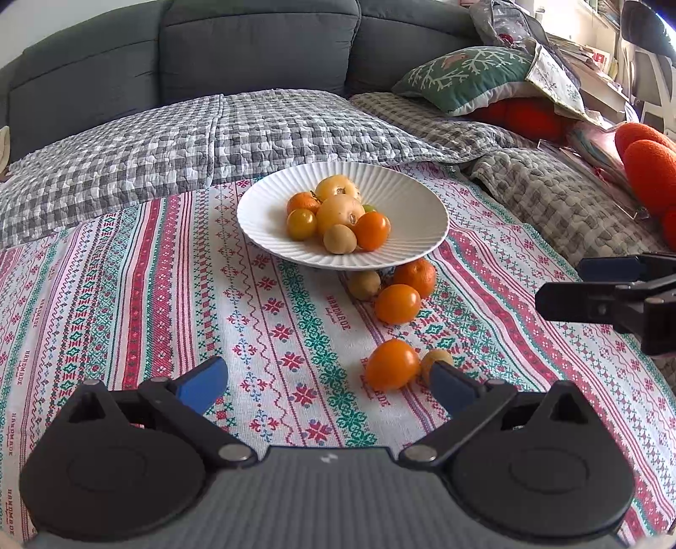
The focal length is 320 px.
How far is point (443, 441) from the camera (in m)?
0.064
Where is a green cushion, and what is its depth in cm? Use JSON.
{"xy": [463, 80], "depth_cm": 49.3}
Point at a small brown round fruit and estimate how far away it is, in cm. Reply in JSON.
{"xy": [339, 237], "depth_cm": 27.0}
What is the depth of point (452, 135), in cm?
49.4
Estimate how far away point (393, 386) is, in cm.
19.5
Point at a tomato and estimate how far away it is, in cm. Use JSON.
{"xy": [393, 365], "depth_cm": 19.6}
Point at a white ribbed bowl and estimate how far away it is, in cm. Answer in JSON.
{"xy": [418, 218], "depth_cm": 31.7}
